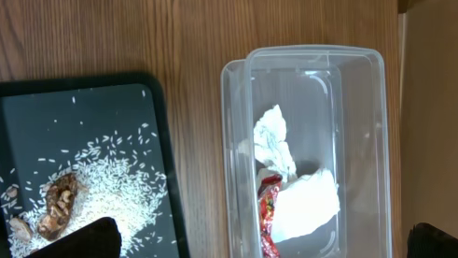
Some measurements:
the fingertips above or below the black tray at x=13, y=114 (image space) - below
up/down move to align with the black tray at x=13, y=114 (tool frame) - down: 5.3 cm
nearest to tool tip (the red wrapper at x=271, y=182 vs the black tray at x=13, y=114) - the red wrapper
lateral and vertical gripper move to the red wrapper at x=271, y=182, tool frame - right: 0.7 cm, down: 15.5 cm
